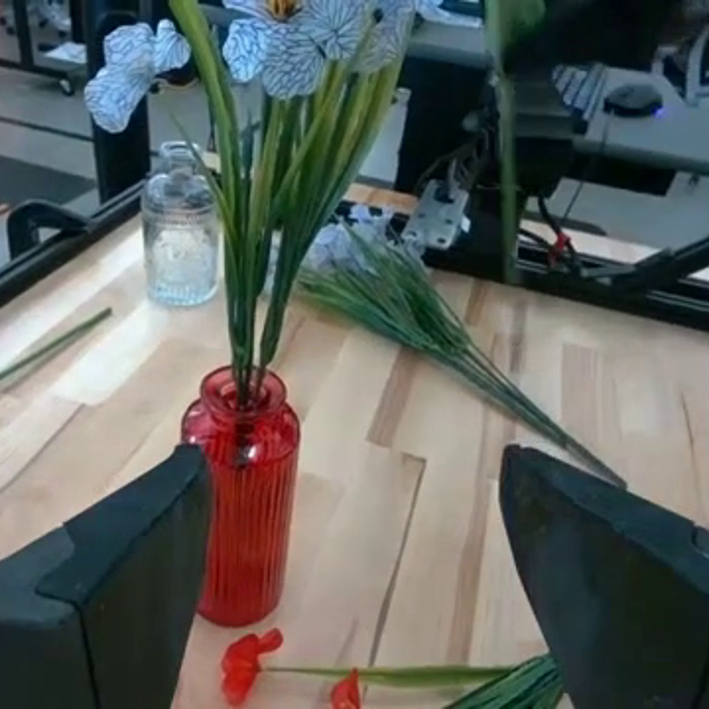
What would it take, sideways and vertically, for the arm to point at the bloom @ (144, 52) (mm)? Left 61mm, up 79mm
Can you confirm the jaws are lined up with the red vase @ (249, 440) to within 46mm? Nope
how much further forward from the gripper tips to the bloom @ (144, 52)
Answer in mm. 130mm
How far does the hand have to reach forward to get level with the red vase @ (249, 440) (mm)? 132mm
